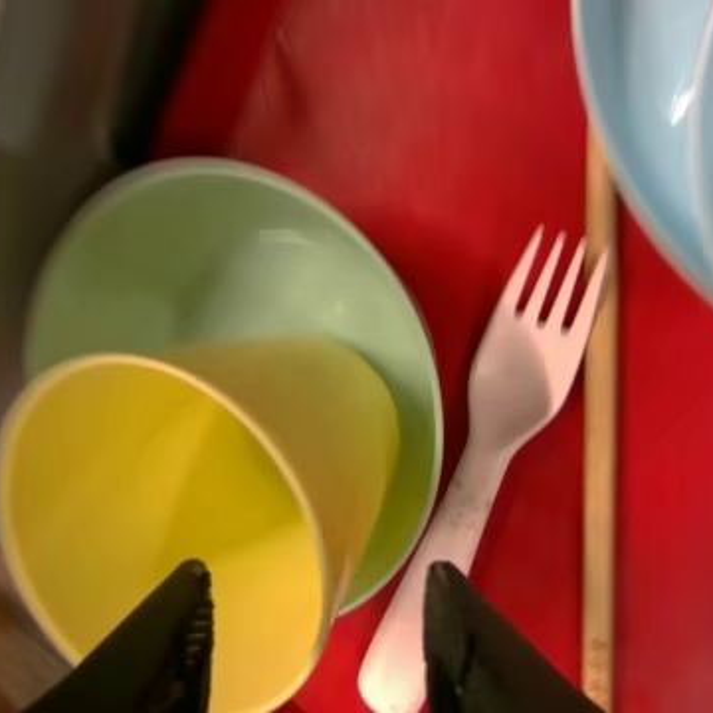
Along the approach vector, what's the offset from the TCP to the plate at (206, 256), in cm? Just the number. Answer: 10.7
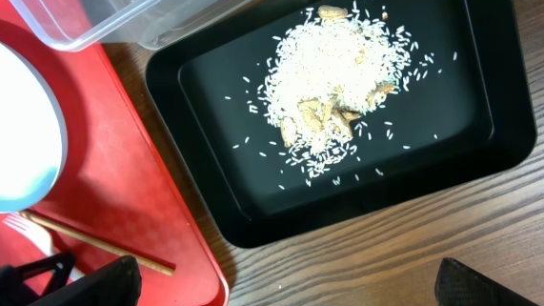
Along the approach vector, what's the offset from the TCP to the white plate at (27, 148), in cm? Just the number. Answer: 21.4
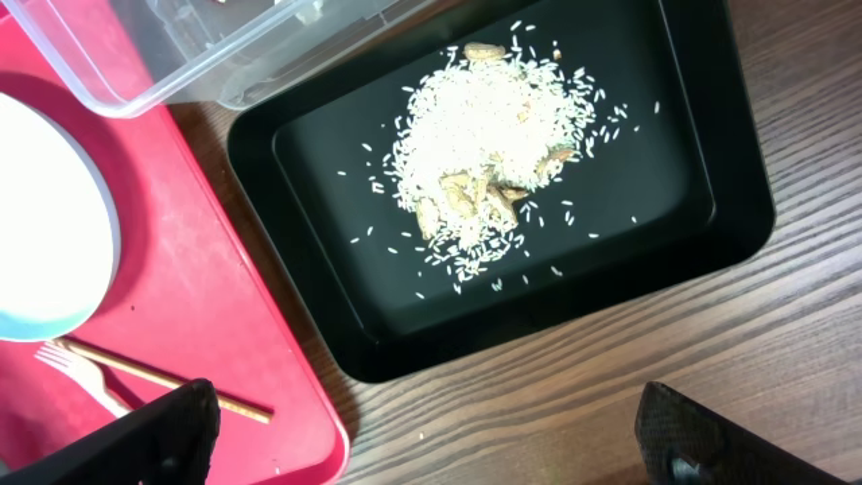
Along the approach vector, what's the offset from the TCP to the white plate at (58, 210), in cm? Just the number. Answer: 21.5
